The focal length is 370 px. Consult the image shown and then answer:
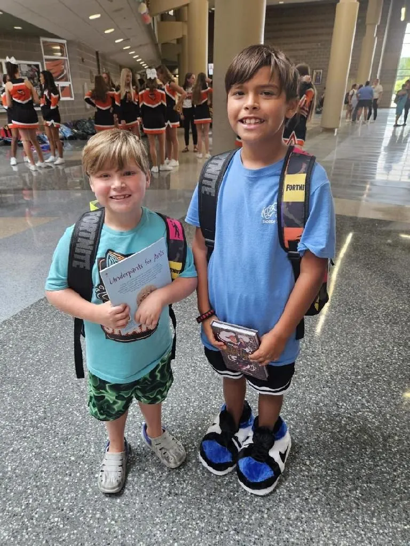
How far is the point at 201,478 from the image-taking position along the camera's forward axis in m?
1.51

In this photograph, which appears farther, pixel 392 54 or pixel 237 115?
pixel 392 54

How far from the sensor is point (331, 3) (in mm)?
26328

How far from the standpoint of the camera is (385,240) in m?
3.90

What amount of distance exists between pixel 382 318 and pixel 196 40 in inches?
555

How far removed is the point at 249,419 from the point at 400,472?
649 mm

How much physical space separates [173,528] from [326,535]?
540 millimetres

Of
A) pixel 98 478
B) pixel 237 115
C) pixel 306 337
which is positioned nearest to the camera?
pixel 237 115

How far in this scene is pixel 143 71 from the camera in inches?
1309

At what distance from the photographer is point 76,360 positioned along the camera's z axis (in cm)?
133

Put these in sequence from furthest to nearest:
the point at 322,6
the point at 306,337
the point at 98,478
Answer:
the point at 322,6 > the point at 306,337 > the point at 98,478

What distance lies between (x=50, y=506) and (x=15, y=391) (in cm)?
74

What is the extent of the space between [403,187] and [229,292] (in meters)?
6.03

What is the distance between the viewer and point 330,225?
3.55ft

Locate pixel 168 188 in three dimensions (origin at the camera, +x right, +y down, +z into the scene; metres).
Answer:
(-0.60, -1.38, 6.05)

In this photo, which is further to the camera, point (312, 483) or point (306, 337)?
point (306, 337)

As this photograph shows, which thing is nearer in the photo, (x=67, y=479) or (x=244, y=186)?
(x=244, y=186)

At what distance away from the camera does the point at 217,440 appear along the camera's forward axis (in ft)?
5.25

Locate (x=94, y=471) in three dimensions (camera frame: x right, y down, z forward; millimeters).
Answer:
(-457, 818, 1527)

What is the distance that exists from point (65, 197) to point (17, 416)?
434 centimetres

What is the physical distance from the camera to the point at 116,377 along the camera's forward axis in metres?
1.27

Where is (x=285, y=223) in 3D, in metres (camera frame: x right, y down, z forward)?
(0.24, -0.15, 1.11)

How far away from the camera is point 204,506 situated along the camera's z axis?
4.59ft
